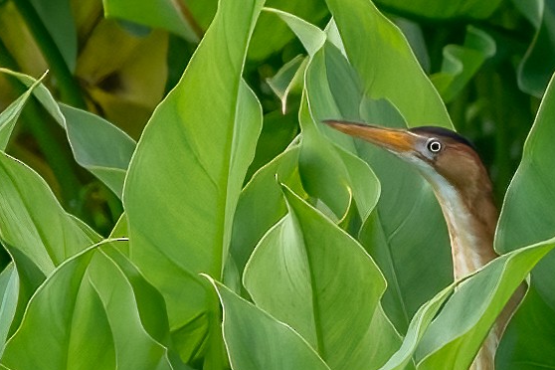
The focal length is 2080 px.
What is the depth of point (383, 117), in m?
0.993
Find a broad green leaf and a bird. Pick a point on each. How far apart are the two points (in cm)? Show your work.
Broad green leaf: at (396, 213), depth: about 95.1 cm
Bird: at (462, 224), depth: about 110.5 cm
Gap in the image plane: about 3.9 cm
Depth gap = 110.5 - 95.1 = 15.4 cm
Distance = sqrt(gap in the image plane^2 + depth gap^2) = sqrt(3.9^2 + 15.4^2) = 15.9 cm
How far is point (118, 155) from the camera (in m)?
1.030
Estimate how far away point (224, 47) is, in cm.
86.8
